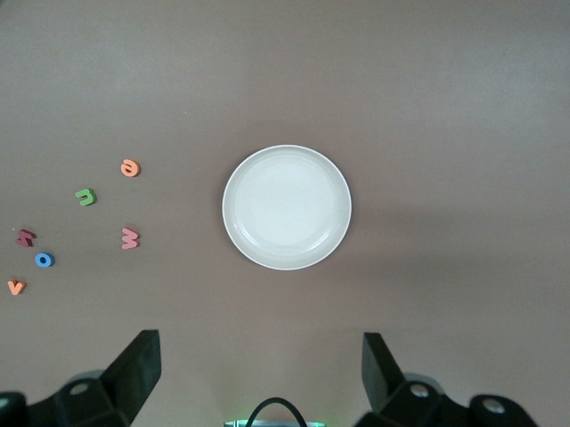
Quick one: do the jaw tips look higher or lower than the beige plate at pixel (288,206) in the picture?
The jaw tips are lower in the picture.
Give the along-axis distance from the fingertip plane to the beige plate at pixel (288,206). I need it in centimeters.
About 39.3 centimeters along the axis.
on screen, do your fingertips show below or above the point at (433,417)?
In the picture, the fingertips are above the point at (433,417).
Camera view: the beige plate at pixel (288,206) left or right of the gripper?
Right.
